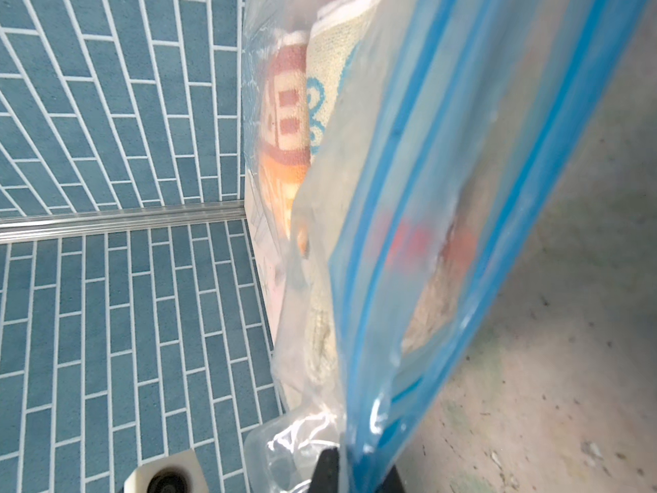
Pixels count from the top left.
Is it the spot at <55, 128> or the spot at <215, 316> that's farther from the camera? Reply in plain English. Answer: Between the spot at <55, 128> and the spot at <215, 316>, the more distant from the lens is the spot at <215, 316>.
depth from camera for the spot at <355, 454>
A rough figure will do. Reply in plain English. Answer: From the lens, the spot at <355, 454> is about 3 in away.
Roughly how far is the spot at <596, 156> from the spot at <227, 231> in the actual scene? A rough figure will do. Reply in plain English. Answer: Measured in 3D, the distance from the spot at <596, 156> to the spot at <227, 231> is 31 in.
